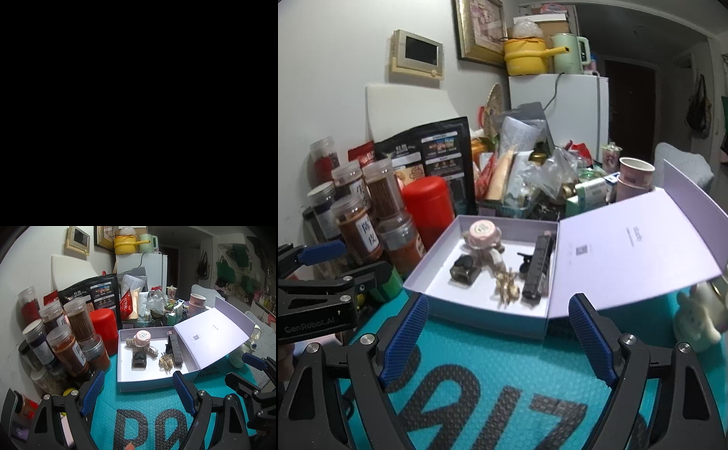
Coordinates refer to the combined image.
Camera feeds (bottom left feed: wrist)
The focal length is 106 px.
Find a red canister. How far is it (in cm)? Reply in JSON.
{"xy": [103, 329], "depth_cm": 31.0}
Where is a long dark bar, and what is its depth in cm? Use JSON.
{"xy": [176, 349], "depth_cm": 34.2}
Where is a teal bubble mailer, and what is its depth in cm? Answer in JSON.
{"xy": [110, 398], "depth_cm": 25.5}
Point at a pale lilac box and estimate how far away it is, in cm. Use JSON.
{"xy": [155, 382], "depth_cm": 24.9}
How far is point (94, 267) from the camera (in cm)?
56.3
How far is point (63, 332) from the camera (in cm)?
16.3
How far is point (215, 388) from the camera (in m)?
0.246
